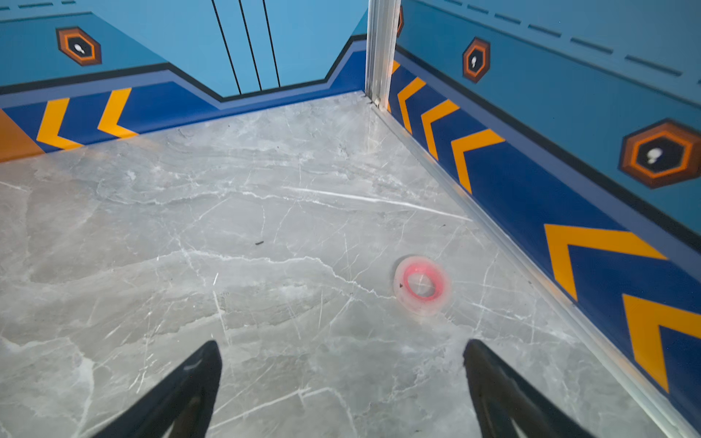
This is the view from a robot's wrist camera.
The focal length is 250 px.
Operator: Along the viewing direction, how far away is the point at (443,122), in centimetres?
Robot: 38.2 centimetres
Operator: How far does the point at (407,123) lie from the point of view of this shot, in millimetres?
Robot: 475 millimetres
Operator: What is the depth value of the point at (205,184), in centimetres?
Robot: 32.0 centimetres
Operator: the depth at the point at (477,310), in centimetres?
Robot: 21.4 centimetres
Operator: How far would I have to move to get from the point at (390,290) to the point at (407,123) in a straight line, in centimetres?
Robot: 34.6 centimetres
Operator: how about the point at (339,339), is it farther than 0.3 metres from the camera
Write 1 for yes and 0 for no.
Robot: 0
